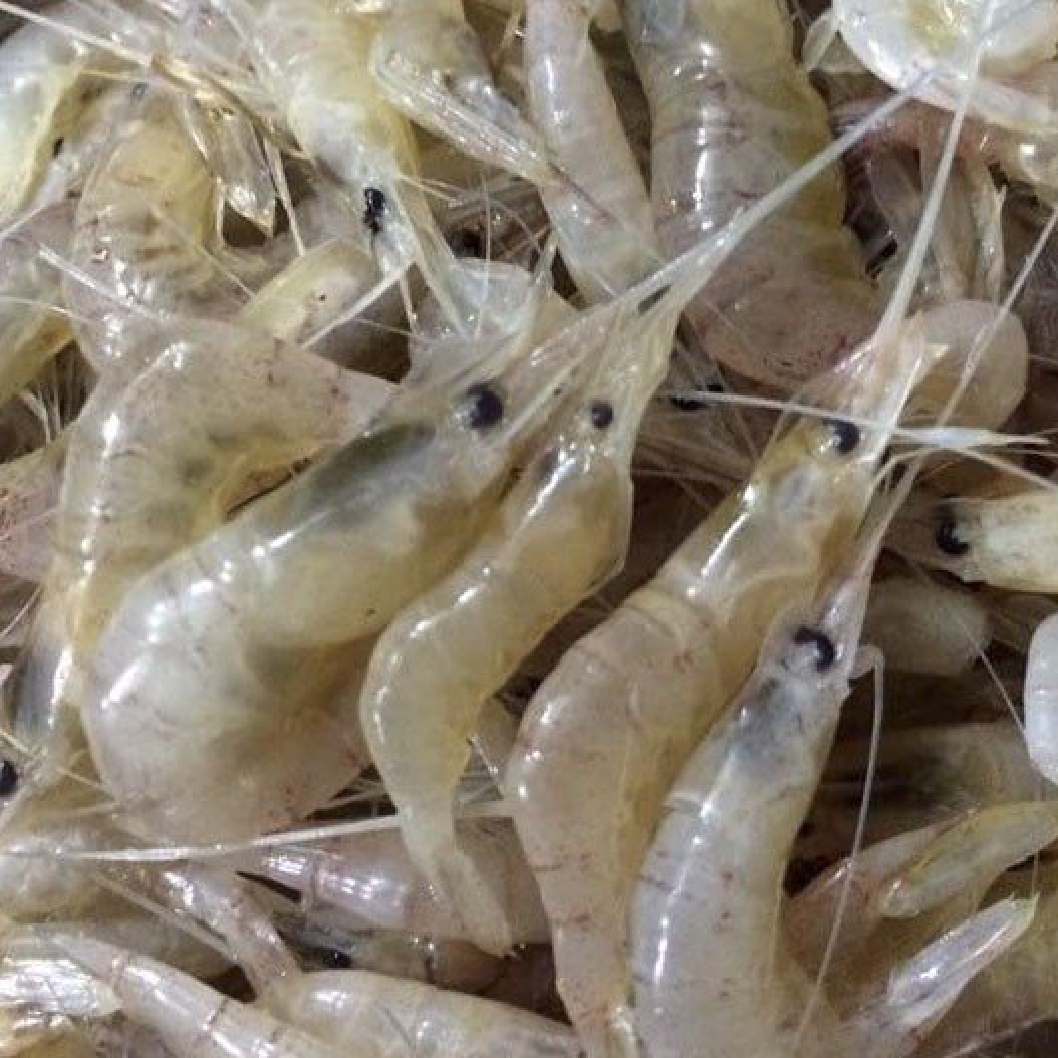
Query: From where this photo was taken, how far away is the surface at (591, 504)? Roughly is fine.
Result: 23 centimeters
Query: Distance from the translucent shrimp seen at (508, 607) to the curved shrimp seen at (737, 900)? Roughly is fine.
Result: 3 centimeters
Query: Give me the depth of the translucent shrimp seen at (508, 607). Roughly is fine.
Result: 23 centimeters
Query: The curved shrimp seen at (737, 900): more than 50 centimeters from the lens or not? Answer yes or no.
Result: No
